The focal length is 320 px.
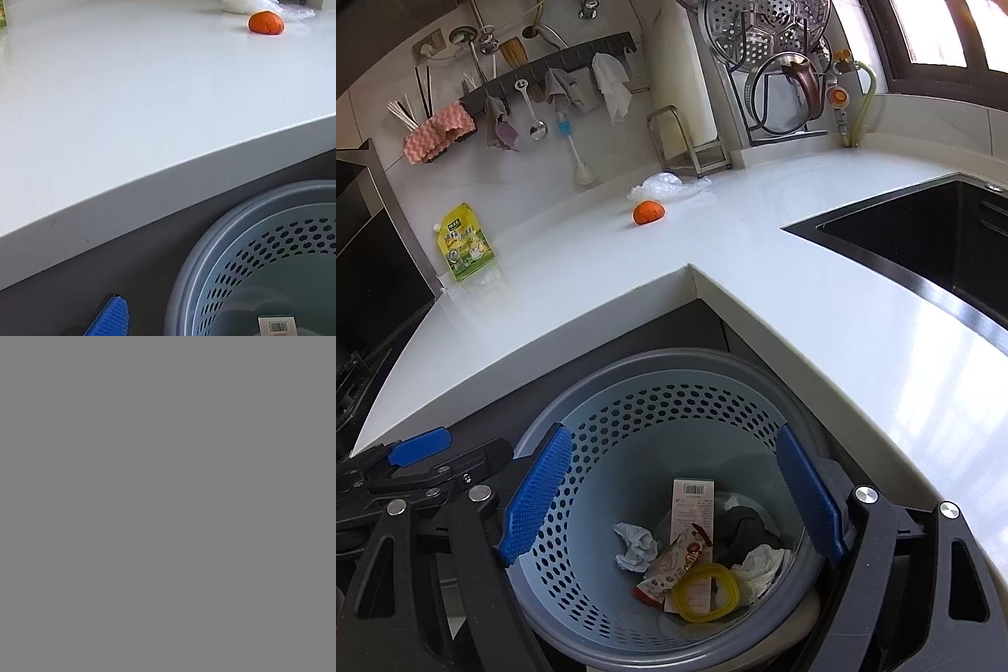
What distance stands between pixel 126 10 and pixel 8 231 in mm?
457

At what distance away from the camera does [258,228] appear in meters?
0.239

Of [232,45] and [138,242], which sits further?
[232,45]

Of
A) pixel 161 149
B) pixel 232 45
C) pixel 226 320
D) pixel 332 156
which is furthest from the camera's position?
pixel 232 45

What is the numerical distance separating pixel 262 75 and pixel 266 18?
0.145 metres

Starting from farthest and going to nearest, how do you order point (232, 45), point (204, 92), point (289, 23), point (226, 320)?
1. point (289, 23)
2. point (232, 45)
3. point (226, 320)
4. point (204, 92)

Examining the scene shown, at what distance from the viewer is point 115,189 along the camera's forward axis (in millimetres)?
160

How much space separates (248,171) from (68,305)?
0.502 feet

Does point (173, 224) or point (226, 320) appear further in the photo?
point (226, 320)

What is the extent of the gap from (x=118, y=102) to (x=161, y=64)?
7.5cm

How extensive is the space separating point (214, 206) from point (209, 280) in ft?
0.171

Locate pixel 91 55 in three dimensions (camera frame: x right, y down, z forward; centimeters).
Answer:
(-8.5, -11.8, 31.5)

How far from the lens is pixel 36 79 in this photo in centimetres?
28.2

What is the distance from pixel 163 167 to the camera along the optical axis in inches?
6.61

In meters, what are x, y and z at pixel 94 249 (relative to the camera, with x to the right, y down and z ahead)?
(-0.046, 0.047, 0.185)

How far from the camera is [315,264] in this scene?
0.293 meters

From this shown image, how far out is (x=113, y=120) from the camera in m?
0.208

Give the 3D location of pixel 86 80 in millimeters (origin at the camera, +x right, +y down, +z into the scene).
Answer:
(-73, -76, 265)

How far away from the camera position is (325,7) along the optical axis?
526 millimetres

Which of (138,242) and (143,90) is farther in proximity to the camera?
(143,90)

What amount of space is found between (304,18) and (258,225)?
0.354m

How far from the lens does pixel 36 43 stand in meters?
0.389

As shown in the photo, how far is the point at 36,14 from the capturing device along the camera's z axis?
0.564 metres
